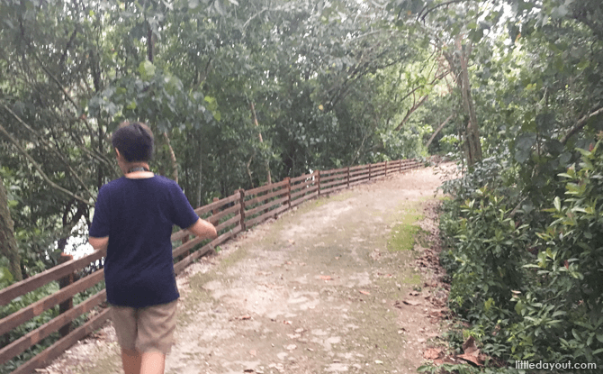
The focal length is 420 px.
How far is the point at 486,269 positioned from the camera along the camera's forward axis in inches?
212

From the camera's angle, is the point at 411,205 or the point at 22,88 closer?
the point at 22,88

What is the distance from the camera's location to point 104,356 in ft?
14.5

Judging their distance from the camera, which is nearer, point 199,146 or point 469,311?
point 469,311

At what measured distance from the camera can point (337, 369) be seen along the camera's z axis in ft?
13.8

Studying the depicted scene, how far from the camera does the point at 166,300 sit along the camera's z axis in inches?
107

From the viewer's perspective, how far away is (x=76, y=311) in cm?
462

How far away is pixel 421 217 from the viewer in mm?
12414

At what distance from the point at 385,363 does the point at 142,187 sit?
10.3ft

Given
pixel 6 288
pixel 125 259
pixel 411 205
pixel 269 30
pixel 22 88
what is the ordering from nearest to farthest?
pixel 125 259 → pixel 6 288 → pixel 22 88 → pixel 269 30 → pixel 411 205

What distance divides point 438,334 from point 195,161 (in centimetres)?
1075

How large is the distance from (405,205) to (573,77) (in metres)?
9.12

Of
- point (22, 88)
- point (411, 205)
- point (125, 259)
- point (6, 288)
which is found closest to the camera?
point (125, 259)

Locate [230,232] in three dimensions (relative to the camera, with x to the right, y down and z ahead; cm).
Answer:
(-162, 105, 959)

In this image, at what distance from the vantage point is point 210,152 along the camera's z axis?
14453 mm

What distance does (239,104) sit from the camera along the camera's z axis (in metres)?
12.7

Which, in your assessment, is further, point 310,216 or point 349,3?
point 349,3

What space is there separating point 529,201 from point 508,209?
128cm

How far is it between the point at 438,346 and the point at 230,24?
8839mm

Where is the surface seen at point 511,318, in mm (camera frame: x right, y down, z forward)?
(2516, 1573, 4996)

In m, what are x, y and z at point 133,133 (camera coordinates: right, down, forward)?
(-1.05, -0.33, 2.62)

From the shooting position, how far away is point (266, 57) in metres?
12.0

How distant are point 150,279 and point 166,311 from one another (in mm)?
244
